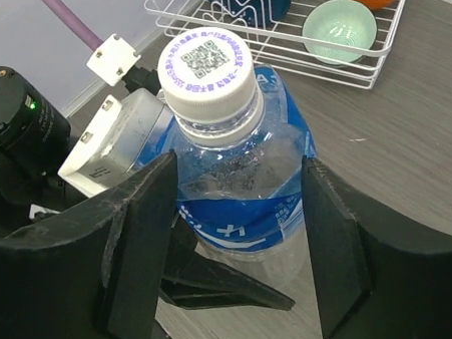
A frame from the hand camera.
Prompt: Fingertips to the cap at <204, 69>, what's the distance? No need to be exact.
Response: 47 mm, roughly.

